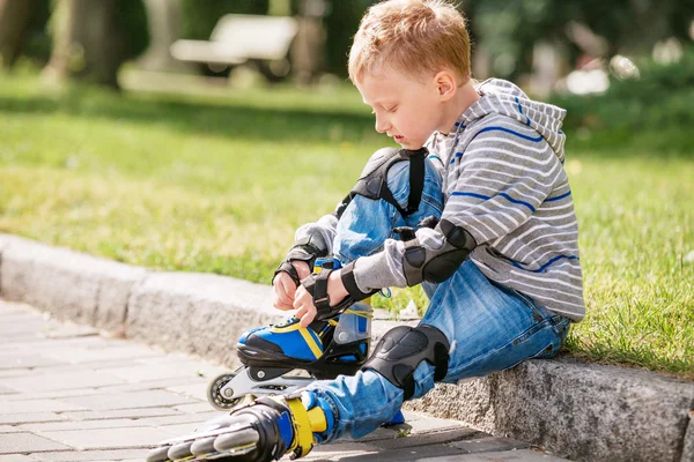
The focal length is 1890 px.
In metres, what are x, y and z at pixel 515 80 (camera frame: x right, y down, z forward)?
(2.69, -2.42, 30.33)

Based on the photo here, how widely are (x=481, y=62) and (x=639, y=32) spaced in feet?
58.9

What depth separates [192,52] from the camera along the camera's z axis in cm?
4307

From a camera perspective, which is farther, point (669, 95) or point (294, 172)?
point (669, 95)

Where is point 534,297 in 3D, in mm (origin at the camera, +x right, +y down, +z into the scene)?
(485, 172, 4888)

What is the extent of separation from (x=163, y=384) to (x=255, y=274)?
109cm

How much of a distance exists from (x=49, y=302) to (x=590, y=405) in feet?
12.5

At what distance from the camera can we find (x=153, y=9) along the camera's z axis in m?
57.0

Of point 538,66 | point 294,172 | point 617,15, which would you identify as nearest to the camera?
point 294,172

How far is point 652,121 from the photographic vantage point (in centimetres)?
1774

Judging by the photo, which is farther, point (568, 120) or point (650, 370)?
point (568, 120)

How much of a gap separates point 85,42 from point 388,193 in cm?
1866

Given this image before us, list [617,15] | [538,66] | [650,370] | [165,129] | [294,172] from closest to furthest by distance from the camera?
1. [650,370]
2. [294,172]
3. [165,129]
4. [617,15]
5. [538,66]

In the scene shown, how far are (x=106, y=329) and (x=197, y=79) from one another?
34.3 m

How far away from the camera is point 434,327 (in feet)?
15.8

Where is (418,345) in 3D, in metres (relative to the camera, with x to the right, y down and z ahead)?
(0.18, 0.29, 4.70)

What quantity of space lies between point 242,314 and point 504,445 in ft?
5.45

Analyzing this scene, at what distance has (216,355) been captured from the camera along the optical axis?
6.54 m

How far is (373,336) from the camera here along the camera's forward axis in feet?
18.6

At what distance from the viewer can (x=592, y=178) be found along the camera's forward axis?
12226mm

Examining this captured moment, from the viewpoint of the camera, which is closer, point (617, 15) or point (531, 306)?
point (531, 306)

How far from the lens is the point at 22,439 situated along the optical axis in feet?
16.2

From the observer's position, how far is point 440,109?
4966 millimetres
